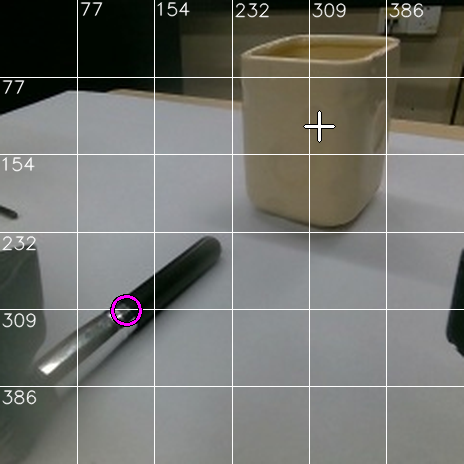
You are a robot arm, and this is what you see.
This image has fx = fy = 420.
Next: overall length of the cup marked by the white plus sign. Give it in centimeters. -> approximately 13.4 cm
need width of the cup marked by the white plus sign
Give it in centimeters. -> approximately 9.5 cm
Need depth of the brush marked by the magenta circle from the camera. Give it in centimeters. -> approximately 21.1 cm
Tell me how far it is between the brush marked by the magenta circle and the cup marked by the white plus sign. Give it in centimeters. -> approximately 14.7 cm
